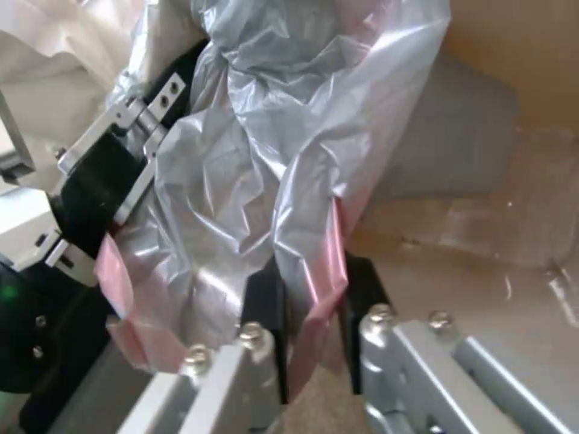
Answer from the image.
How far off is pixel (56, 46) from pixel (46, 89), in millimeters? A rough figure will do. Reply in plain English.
The Euclidean distance from pixel (46, 89) to pixel (56, 46) measures 42 mm.
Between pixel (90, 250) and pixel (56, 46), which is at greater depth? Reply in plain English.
Of the pair pixel (90, 250) and pixel (56, 46), the one farther out is pixel (56, 46).
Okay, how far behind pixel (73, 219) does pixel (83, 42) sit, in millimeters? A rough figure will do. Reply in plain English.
Pixel (83, 42) is more remote from the camera than pixel (73, 219) by 198 mm.
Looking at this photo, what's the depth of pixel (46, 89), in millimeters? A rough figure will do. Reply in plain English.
From the viewpoint of this photo, pixel (46, 89) is 348 mm away.
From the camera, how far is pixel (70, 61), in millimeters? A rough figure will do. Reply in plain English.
The distance between the lens and pixel (70, 61) is 348 mm.
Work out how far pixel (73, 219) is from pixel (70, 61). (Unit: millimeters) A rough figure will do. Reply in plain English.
Going straight from pixel (73, 219) to pixel (70, 61) covers 277 mm.
